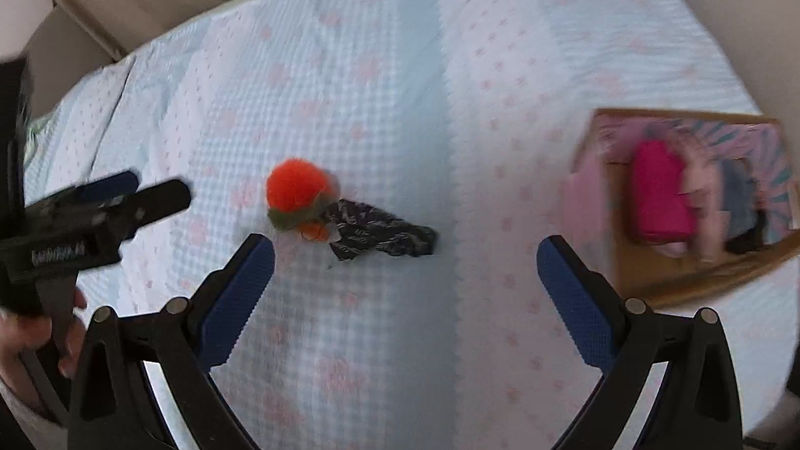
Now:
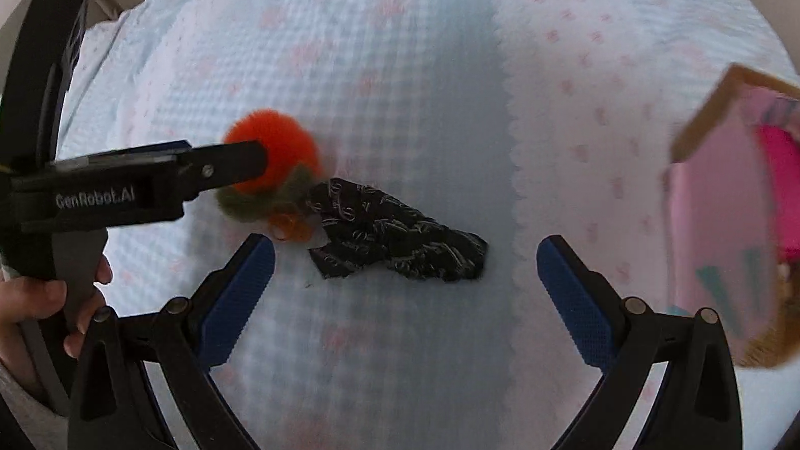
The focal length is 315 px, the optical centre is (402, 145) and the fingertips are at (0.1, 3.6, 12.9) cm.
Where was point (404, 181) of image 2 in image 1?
[386, 197]
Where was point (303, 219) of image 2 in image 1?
[324, 226]
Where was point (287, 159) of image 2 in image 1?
[313, 190]
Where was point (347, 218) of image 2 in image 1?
[351, 222]
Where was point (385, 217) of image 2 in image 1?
[374, 220]
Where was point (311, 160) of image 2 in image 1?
[327, 189]
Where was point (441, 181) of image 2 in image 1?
[408, 195]
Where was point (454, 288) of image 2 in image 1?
[417, 260]
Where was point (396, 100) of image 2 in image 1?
[377, 145]
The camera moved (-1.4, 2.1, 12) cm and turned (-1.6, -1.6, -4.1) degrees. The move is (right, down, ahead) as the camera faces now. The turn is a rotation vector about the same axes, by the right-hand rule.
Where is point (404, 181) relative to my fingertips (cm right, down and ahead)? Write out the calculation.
Match in image 1: (386, 197)
Lens distortion: too large to triangulate
Estimated depth ≈ 20.3 cm
Right of the camera = (x - centre x) * depth / focal length = (404 - 402) * 20.3 / 315 = 0.1 cm
Down from the camera = (y - centre y) * depth / focal length = (181 - 145) * 20.3 / 315 = 2.3 cm
Offset = (right, down, depth) - fingertips = (0.1, 2.3, 20.3) - (0.1, 3.6, 12.9) = (0.0, -1.3, 7.4) cm
Is that point where the fingertips would close? no
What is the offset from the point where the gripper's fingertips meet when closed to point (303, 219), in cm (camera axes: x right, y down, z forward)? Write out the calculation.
Match in image 1: (324, 226)
Lens distortion: too large to triangulate
Estimated depth ≈ 19.0 cm
Right of the camera ≈ -6.3 cm
Down from the camera ≈ 4.7 cm
Offset = (right, down, depth) - fingertips = (-6.3, 4.7, 19.0) - (0.1, 3.6, 12.9) = (-6.4, 1.1, 6.1) cm
Is that point where the fingertips would close? no
